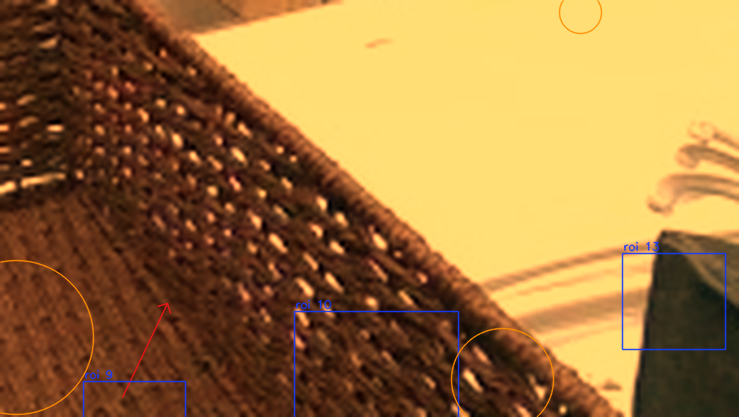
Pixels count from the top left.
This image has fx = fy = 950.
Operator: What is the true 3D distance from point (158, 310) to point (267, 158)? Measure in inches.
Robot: Roughly 4.4 in in a straight line.
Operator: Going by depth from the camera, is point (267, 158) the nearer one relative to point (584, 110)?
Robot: Yes
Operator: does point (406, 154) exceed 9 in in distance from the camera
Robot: Yes
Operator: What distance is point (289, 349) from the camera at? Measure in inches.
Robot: Around 11.2 in.
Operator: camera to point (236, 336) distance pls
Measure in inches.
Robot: 12.4 in.
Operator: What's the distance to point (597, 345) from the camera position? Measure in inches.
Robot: Depth: 15.2 in.
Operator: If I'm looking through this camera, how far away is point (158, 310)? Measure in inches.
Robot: Around 14.0 in.
